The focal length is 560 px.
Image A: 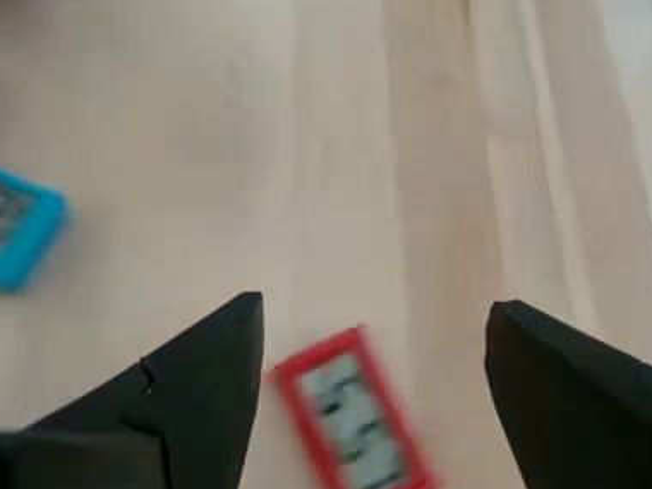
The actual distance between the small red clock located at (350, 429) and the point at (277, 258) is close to 6.9cm.
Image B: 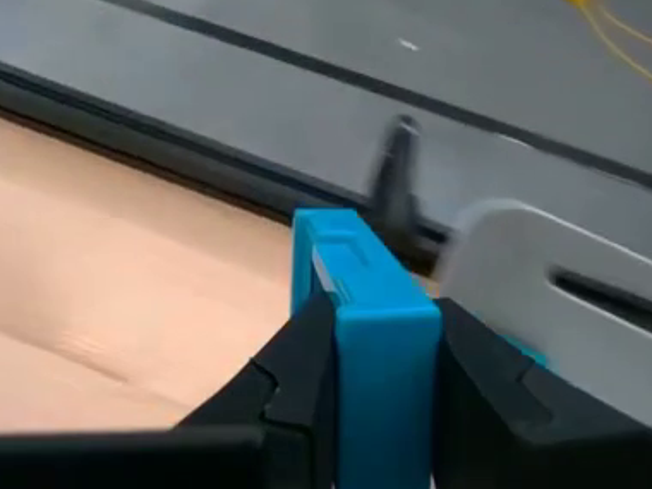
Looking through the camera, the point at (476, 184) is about 156.2cm away.
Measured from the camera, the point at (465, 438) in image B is 7.5cm away.
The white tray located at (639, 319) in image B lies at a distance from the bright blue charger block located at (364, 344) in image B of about 17.7cm.
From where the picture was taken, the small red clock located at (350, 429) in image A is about 19.3cm away.
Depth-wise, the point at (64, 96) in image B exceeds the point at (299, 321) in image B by 18.7cm.
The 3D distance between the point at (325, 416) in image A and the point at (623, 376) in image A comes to 13.3cm.
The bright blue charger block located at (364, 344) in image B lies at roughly 8.2cm from the camera.
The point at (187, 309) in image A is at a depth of 20.2cm.
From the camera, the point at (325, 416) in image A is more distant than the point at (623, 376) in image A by 12.1cm.
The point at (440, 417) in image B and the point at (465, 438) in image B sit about 1.0cm from each other.
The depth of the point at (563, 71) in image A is 29.9cm.
